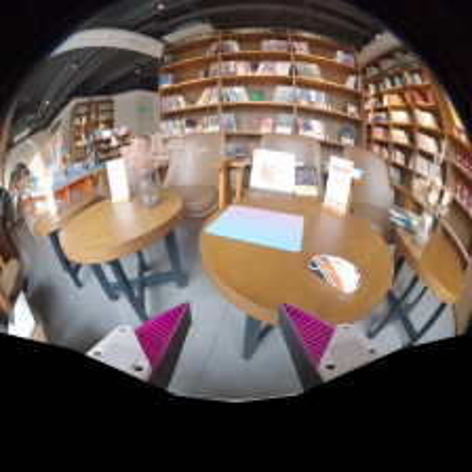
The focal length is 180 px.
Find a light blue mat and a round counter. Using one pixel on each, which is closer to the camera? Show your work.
Light blue mat: at (258, 228), depth ≈ 52.9 cm
Round counter: at (253, 270), depth ≈ 38.2 cm
Comparison: 38.2 < 52.9
Closer to the camera: round counter
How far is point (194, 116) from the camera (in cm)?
207.4
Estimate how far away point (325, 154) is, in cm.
198.7
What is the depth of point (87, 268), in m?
1.071
